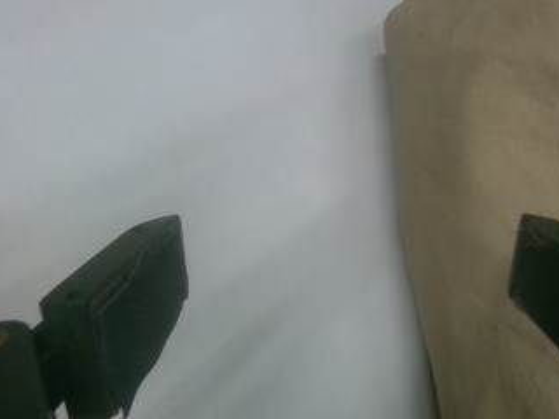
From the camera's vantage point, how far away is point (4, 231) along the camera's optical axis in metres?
0.173

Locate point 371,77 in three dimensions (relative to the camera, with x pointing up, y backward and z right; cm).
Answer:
(9.1, -25.7, 6.4)

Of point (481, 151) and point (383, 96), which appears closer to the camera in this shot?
point (481, 151)

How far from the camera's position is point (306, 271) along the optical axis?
0.576 feet

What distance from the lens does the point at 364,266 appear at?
180 millimetres

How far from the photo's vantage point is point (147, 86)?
0.754ft

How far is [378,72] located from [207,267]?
18.3cm

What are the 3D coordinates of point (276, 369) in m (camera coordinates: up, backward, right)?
(-0.064, -0.152, -0.001)

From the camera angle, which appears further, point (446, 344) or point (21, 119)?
point (21, 119)

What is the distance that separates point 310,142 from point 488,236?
10.7 cm

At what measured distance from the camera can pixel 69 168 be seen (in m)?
0.194

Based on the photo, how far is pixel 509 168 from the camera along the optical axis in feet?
0.590

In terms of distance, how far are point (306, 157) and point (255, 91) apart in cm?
5.9

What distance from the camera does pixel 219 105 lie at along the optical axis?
0.227 m

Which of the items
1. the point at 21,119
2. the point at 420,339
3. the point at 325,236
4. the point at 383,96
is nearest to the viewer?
the point at 420,339

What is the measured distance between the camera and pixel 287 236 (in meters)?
0.185

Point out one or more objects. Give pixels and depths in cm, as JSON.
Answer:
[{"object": "tan garment", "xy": [535, 147], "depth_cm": 18.9}]

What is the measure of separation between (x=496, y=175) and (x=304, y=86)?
0.423 feet
